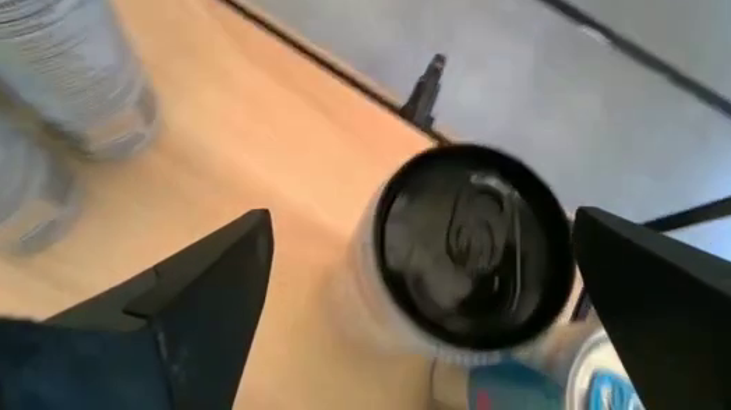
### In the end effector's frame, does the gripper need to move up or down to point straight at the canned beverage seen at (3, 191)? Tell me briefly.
You'd move down.

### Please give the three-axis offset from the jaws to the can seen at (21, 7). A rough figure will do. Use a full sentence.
Go 123 millimetres to the left, 50 millimetres up and 55 millimetres forward.

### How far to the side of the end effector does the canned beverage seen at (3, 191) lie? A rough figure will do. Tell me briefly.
It comes to 159 millimetres to the left.

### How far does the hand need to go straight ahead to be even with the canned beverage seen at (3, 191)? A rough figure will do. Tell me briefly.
Something like 67 millimetres.

